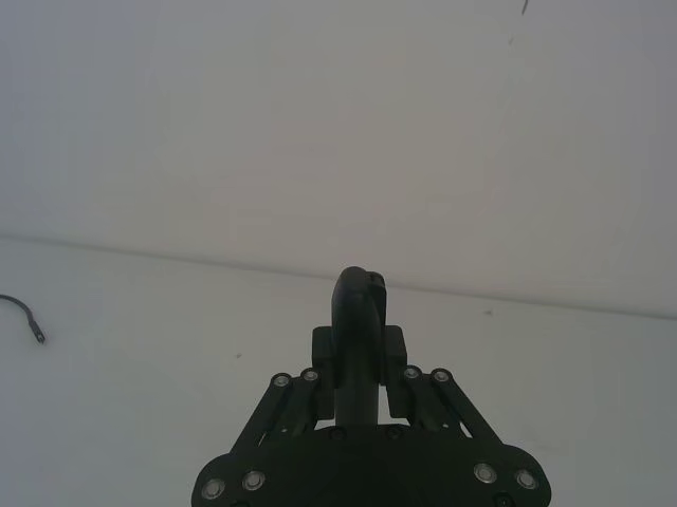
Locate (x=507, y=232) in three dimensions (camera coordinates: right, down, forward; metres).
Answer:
(0.233, -0.029, 0.580)

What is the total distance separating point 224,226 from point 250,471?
1.898ft

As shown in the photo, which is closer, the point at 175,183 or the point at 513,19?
the point at 513,19

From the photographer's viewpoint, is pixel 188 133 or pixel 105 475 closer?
pixel 105 475

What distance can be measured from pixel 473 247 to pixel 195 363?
402mm

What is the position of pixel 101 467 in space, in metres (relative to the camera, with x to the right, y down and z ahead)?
(-0.213, 0.191, 0.365)

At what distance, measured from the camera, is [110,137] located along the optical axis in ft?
1.988

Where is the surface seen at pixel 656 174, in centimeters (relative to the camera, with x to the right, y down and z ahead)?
(39.5, -9.9, 51.4)

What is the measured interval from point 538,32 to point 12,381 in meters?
0.687

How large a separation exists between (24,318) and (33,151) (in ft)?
0.903

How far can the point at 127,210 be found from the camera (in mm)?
663

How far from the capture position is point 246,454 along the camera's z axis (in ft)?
0.350

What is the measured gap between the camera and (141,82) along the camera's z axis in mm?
559

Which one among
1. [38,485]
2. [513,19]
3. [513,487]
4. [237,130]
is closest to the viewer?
[513,487]

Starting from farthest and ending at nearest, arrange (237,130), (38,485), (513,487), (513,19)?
(237,130)
(513,19)
(38,485)
(513,487)

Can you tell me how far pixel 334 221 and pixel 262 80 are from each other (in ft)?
0.701

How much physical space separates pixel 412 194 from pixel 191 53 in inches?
13.45

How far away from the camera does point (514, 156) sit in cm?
52.8

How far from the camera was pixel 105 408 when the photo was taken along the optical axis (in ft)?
1.367

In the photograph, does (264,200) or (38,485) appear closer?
(38,485)

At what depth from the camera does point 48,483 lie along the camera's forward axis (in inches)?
13.86

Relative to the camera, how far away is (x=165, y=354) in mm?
483

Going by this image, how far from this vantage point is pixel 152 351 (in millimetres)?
486
